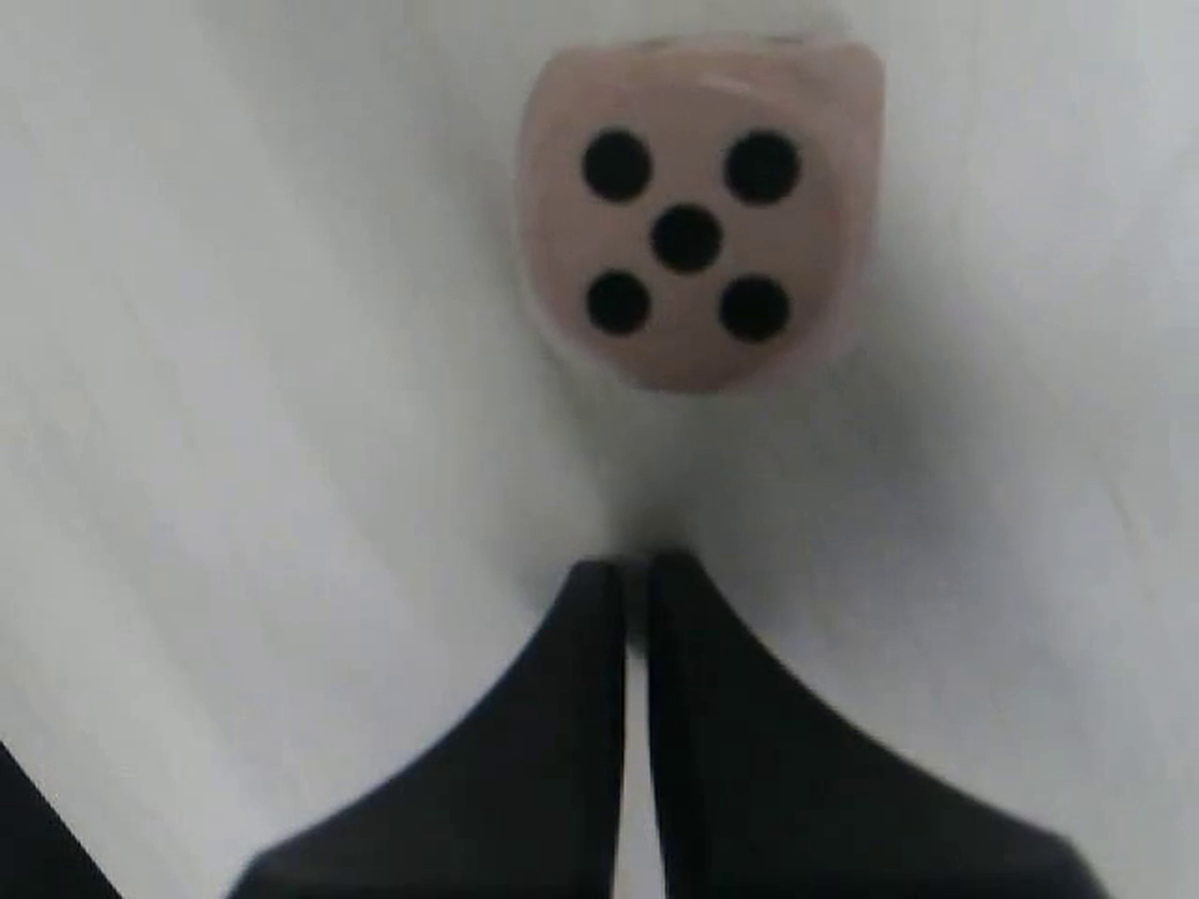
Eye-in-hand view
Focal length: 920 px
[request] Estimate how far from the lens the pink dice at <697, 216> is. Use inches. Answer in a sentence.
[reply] The estimated depth of the pink dice at <697, 216> from the camera is 3.1 inches.
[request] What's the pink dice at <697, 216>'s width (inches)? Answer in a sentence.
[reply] To fit around the pink dice at <697, 216>, the fingers should spread 1.2 inches.
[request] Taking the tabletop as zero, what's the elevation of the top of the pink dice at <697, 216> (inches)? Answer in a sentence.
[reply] The top of the pink dice at <697, 216> is 1.1 inches above the tabletop.
